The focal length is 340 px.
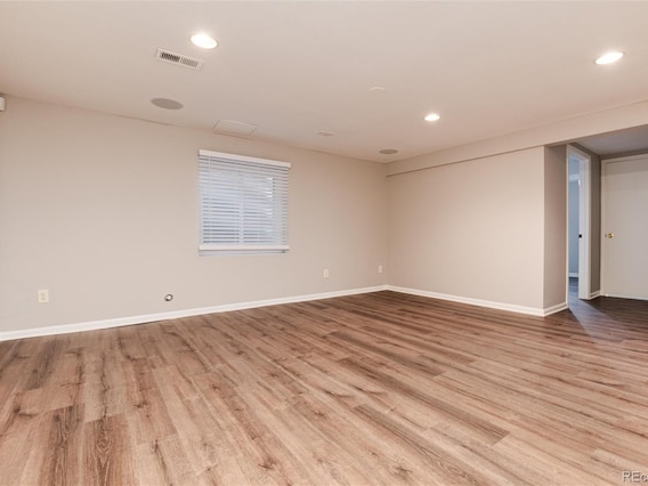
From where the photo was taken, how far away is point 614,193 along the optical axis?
17.9ft

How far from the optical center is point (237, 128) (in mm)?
4269

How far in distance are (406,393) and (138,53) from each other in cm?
304

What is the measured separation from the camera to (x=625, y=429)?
5.68 ft

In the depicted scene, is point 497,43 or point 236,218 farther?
point 236,218

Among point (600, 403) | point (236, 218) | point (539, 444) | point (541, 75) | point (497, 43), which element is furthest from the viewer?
point (236, 218)

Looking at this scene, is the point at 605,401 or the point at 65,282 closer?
the point at 605,401

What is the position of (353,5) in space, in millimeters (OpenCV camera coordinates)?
(171, -1386, 1994)

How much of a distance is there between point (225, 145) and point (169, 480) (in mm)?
3923

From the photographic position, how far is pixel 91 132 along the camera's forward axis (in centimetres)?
371

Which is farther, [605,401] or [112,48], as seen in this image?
[112,48]

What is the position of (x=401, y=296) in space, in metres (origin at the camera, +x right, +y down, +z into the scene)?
(1.29, 0.89, 5.69)

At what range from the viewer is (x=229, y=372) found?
8.31 ft

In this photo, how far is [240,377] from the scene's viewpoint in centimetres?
245

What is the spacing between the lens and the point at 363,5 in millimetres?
1994

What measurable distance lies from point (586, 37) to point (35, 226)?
16.1 ft

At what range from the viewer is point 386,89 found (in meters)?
3.12

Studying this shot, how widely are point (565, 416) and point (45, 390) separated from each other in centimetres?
315

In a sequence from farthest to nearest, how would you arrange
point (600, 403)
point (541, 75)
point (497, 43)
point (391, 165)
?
point (391, 165) → point (541, 75) → point (497, 43) → point (600, 403)

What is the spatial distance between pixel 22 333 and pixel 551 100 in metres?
5.65

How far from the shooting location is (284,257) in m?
5.08

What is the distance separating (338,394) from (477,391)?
90 centimetres

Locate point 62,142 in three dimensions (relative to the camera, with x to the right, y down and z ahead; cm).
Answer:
(-268, -103, 357)
